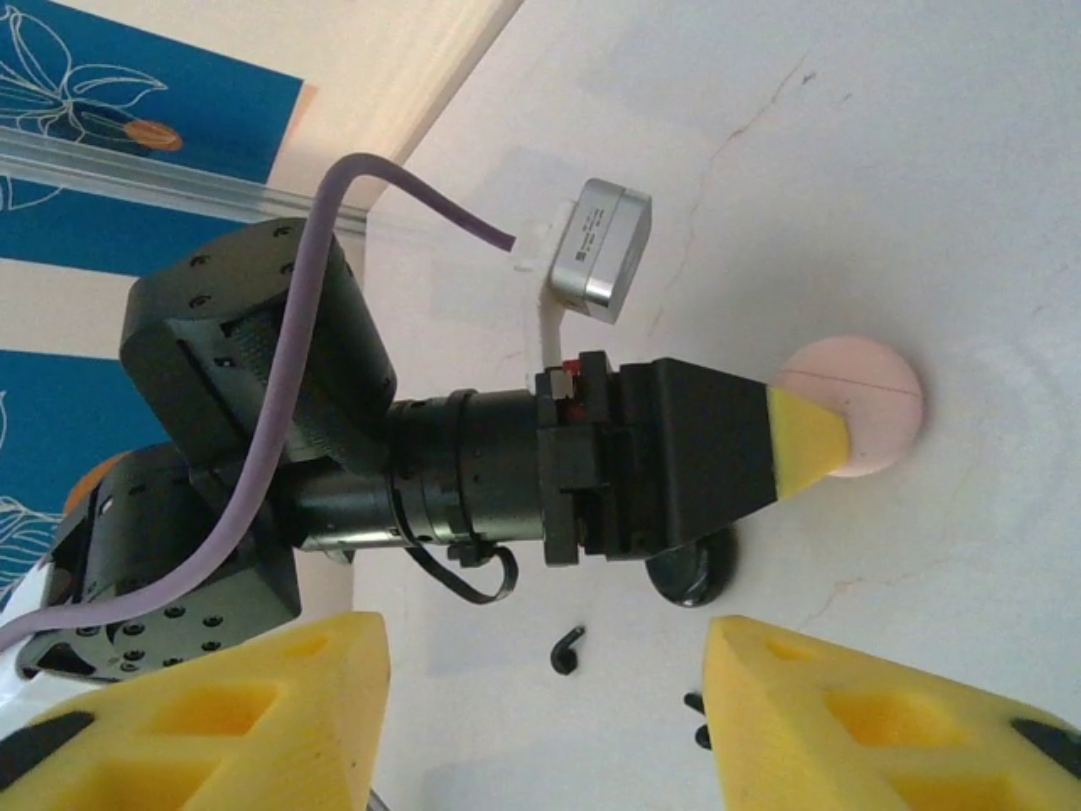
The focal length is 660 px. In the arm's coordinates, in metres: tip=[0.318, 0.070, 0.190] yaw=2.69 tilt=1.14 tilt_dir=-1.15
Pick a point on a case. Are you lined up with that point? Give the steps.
Case: pixel (862, 414)
Where the gripper would land, going straight down: right of the image
Error right in the image ≈ -0.053 m
Error up in the image ≈ 0.052 m
Image right, in the arm's axes = (cos(yaw), sin(yaw)) = (cos(2.69), sin(2.69)) = (-0.900, 0.436)
Image up, in the arm's axes = (-sin(yaw), cos(yaw)) = (-0.436, -0.900)
Move = error right · image right + error up · image up = -0.053 · (-0.900, 0.436) + 0.052 · (-0.436, -0.900) = (0.025, -0.070) m
New position = tip + move = (0.318, 0.070) + (0.025, -0.070) = (0.343, 0.000) m
Length of the move = √(0.025² + (-0.070)²) = 0.074 m
Lined up (within 0.02 m)? 0.074 ≥ 0.02, so no
